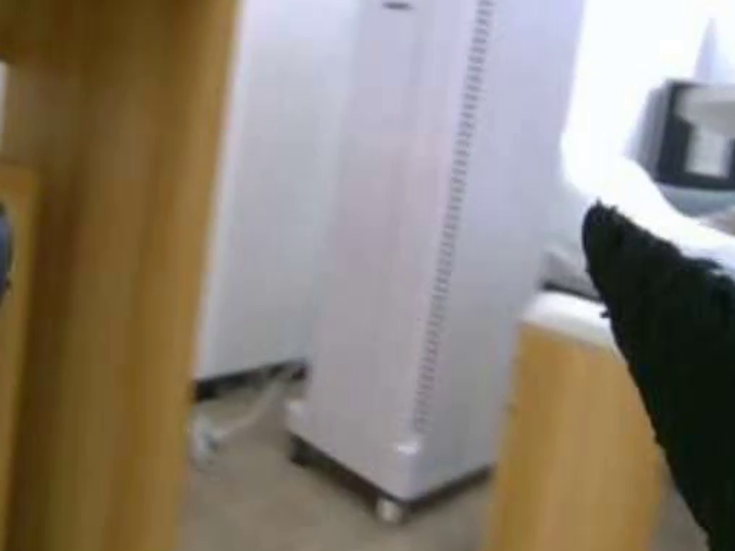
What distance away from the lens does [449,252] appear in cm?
127.8

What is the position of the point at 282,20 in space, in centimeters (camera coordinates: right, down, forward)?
(-20.5, -46.2, 168.0)

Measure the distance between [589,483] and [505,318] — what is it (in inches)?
18.15

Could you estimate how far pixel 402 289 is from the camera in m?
1.317

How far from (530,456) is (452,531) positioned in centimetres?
36.0

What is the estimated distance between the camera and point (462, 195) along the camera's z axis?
126.4 centimetres

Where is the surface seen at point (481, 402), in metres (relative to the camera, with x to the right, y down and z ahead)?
(0.225, 0.194, 1.511)

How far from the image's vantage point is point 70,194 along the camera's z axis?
0.743m

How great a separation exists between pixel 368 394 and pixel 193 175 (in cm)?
78.1

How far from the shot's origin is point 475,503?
1544 mm

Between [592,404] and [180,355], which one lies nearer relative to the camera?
[180,355]

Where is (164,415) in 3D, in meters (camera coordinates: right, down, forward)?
(-0.201, 0.105, 0.682)

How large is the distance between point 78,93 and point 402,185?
2.234 ft

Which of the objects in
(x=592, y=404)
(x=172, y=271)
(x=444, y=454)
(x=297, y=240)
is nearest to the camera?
(x=172, y=271)

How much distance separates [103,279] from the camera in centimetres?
71.6

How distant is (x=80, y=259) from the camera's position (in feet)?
2.416

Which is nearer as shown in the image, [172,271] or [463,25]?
[172,271]

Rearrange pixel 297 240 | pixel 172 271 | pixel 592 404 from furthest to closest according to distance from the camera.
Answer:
pixel 297 240 → pixel 592 404 → pixel 172 271

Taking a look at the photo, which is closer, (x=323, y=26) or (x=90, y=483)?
(x=90, y=483)

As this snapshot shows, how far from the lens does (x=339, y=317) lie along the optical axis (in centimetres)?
140.2

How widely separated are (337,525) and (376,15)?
0.713 metres

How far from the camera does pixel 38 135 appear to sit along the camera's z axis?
76.9 cm

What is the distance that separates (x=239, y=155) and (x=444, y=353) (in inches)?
24.42
